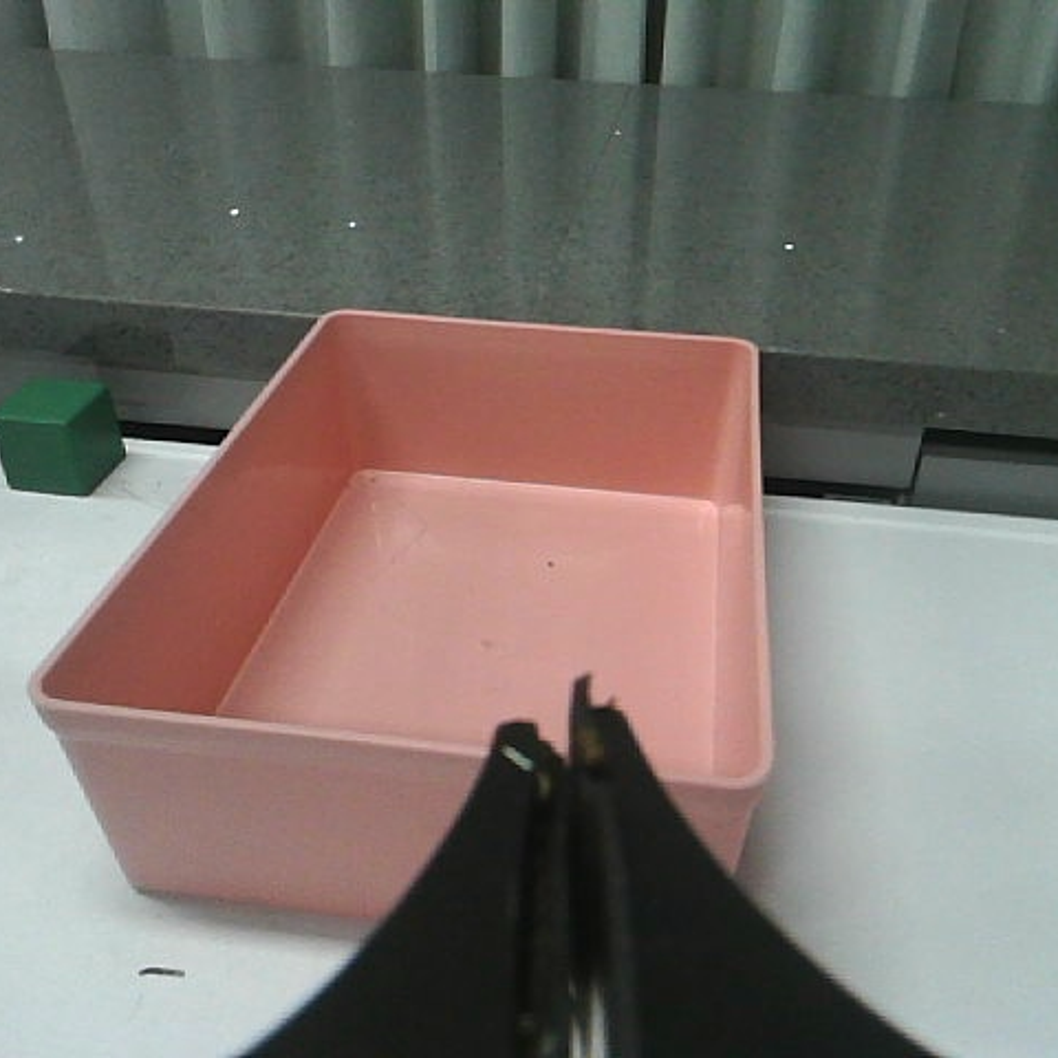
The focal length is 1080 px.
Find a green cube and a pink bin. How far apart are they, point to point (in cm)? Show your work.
Green cube: pixel (58, 441), depth ~ 60.7 cm
Pink bin: pixel (459, 516), depth ~ 60.7 cm
Offset in the image plane ~ 22.6 cm
Depth offset = 60.7 - 60.7 = 0.0 cm
Total distance = sqrt(offset in the image plane**2 + depth offset**2) = sqrt(22.6**2 + 0.0**2) = 22.6 cm
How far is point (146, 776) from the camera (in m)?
0.36
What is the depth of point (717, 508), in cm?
61.8
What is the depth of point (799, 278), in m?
0.68
